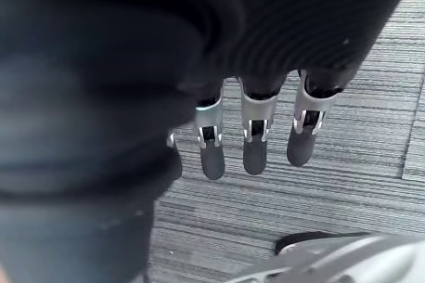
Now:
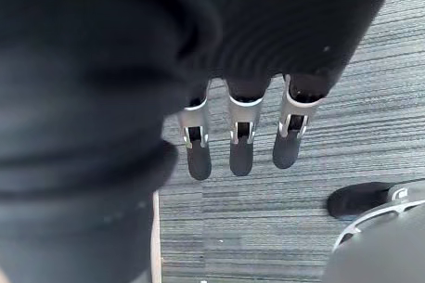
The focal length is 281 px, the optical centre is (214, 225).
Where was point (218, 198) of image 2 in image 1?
[174, 209]
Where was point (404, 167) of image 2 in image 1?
[351, 220]
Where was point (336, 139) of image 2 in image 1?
[295, 178]
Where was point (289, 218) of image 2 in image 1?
[239, 245]
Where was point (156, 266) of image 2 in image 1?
hidden
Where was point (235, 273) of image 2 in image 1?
out of view
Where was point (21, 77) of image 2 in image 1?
on the gripper
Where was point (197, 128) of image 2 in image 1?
on the gripper
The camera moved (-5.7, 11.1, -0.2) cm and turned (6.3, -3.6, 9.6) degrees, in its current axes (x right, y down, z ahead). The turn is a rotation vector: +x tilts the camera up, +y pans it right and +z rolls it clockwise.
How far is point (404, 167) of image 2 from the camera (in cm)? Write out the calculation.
In image 1: (351, 220)
Lens distortion: small
Corrected for the turn = (351, 220) rotated by (-6.3, 3.6, -9.6) degrees = (373, 226)
Shift in y = 226 - 167 = 59 px
Pixels from centre = 226 - 225 = 1 px
Depth = (focal length · move down - pixels from centre · move ahead) / shift = (281 · 11.1 - 1 · (-0.2)) / 59 = (3119.1 - (-0.2)) / 59 = 3119.3 / 59 = 52.9 cm
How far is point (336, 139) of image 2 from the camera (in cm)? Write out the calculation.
In image 1: (295, 178)
Lens distortion: small
Corrected for the turn = (295, 178) rotated by (-6.3, 3.6, -9.6) degrees = (307, 194)
Shift in y = 194 - 139 = 55 px
Pixels from centre = 194 - 225 = -31 px
Depth = (focal length · move down - pixels from centre · move ahead) / shift = (281 · 11.1 - (-31) · (-0.2)) / 55 = (3119.1 - 6.2) / 55 = 3112.9 / 55 = 56.6 cm
